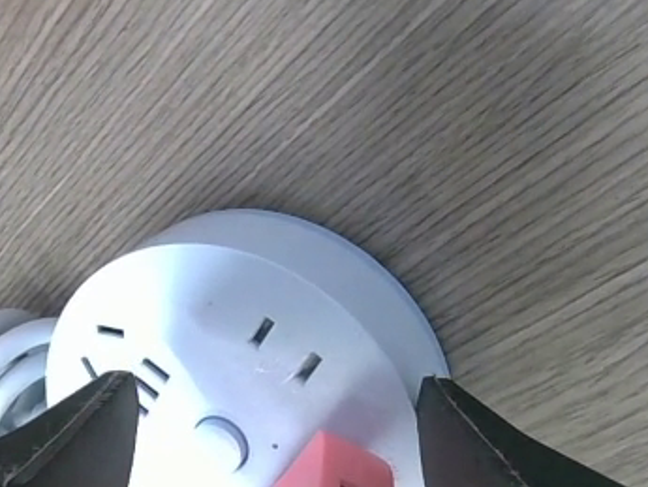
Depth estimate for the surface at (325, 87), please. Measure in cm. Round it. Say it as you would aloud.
Seventeen centimetres.
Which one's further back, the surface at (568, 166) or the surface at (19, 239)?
The surface at (19, 239).
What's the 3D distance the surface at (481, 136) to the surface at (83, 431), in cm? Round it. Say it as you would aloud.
Ten centimetres.
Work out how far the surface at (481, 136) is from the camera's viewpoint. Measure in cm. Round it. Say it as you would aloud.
Sixteen centimetres.
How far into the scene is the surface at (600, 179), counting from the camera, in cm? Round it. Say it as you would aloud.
Fifteen centimetres.
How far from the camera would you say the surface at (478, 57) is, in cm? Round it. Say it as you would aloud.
Fifteen centimetres.
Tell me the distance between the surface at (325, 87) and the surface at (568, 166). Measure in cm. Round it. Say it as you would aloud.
Five centimetres.
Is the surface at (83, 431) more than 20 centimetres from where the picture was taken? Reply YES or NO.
NO.
